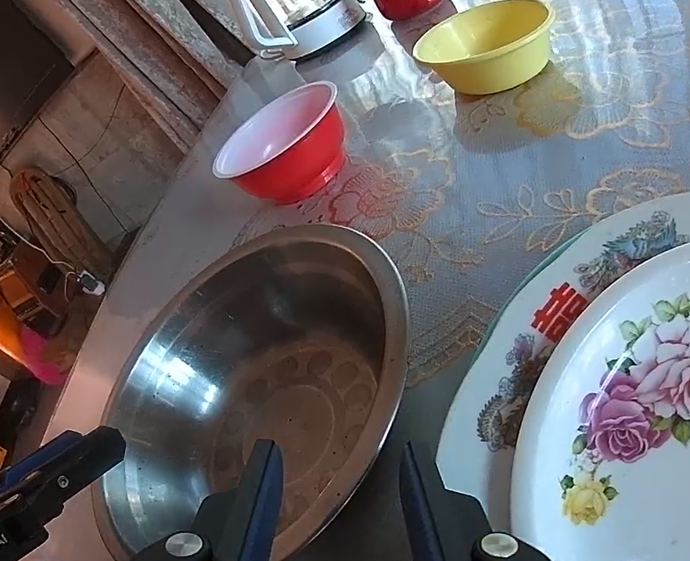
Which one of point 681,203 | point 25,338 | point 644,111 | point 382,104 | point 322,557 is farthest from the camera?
point 25,338

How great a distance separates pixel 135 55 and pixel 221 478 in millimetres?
1200

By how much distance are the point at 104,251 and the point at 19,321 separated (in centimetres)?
98.5

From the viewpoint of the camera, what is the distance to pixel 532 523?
108mm

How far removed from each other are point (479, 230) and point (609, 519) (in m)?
0.164

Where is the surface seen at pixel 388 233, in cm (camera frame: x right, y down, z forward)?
(2.6, -2.8, 28.4)

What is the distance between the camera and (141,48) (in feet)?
3.488

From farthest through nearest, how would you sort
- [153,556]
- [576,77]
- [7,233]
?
[7,233]
[576,77]
[153,556]

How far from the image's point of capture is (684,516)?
0.101 metres

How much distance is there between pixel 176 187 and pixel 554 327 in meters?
0.527

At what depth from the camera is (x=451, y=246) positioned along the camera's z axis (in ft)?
0.817

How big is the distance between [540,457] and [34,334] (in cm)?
260.3

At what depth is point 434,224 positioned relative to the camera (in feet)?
0.879

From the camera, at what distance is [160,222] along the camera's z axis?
52.4cm

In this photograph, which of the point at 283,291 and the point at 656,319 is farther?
the point at 283,291

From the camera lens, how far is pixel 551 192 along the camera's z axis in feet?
0.772

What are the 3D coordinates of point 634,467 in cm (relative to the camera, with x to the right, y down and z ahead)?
(8.8, 5.5, 11.9)

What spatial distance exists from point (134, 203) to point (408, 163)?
157.1 centimetres

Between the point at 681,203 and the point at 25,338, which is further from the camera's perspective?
the point at 25,338

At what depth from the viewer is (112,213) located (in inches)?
66.54

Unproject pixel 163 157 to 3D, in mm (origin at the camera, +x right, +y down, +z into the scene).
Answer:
(-603, -420, 1493)

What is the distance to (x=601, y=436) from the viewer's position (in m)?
0.129

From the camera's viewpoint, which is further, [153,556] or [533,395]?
[533,395]
